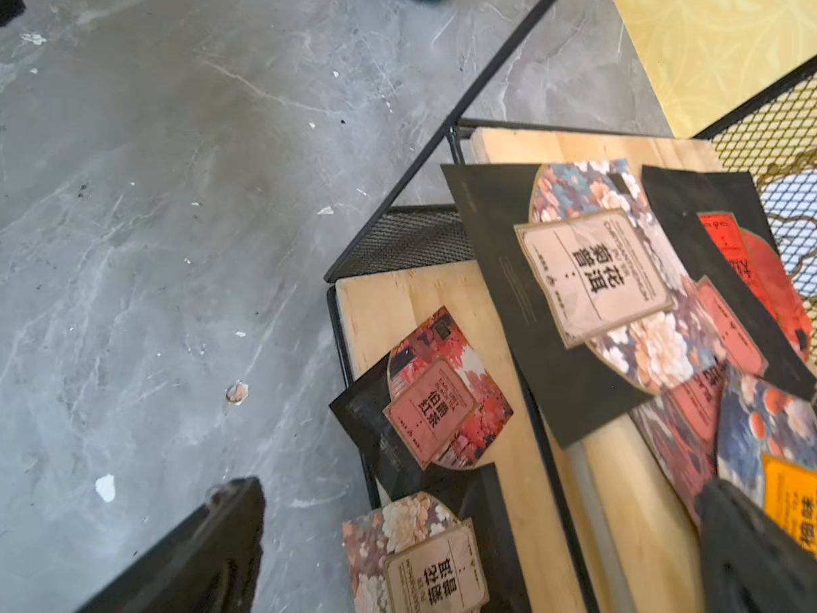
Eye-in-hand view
Prompt: Need the left-right offset of the orange-label bag at <811, 509> wrt the fingertips.
Response: Right by 11.3 centimetres

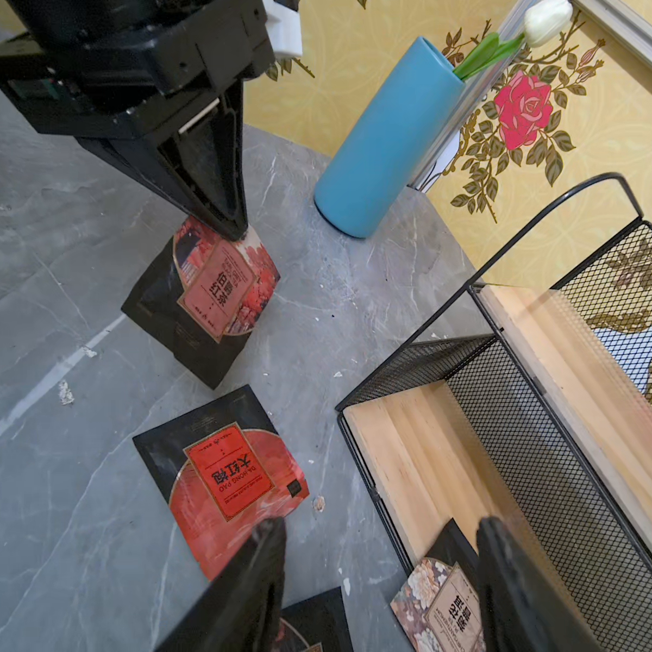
Prompt: Need the left-right offset of the pink tea bag at <209, 300> wrt the fingertips.
Response: Left by 9.6 centimetres

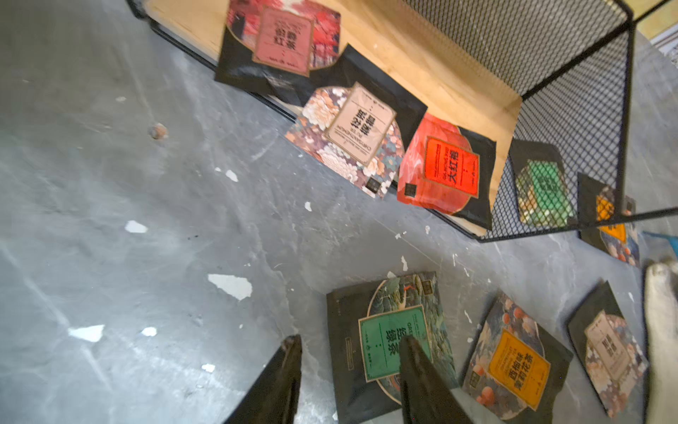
Prompt: Need the left-right offset of the green-label tea bag at <381, 337> wrt the fingertips.
Response: Right by 2.4 centimetres

